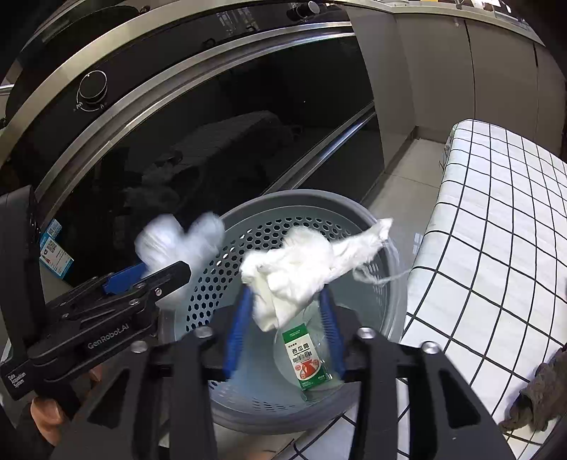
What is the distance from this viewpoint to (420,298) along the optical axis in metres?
0.153

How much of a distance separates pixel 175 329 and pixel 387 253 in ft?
0.793

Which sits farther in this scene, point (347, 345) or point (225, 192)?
point (225, 192)

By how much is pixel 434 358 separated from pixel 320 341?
0.333 metres

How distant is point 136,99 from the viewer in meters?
0.201

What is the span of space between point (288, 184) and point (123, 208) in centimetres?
33.5

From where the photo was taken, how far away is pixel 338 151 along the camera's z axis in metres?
0.546

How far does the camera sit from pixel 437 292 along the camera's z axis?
0.490ft

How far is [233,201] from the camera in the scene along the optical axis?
1.283 ft

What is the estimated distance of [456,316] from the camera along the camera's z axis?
0.425ft

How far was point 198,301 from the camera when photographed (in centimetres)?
28.0

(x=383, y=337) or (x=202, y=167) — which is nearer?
(x=383, y=337)

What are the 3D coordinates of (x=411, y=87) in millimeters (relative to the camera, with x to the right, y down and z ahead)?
(649, -792, 760)

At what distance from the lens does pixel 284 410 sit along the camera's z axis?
13.2cm

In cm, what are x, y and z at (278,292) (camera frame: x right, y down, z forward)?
(-0.4, 2.9, 12.2)

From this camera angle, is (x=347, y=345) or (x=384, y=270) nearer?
(x=347, y=345)

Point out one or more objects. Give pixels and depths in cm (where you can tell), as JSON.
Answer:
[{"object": "small green-and-white box", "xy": [305, 354], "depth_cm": 35.4}, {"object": "checked tablecloth", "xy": [496, 219]}, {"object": "grey rag", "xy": [542, 393]}, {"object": "tissue", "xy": [301, 268], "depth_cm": 12.9}, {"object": "round knob", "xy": [92, 84]}]

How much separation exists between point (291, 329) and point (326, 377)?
11.7 centimetres
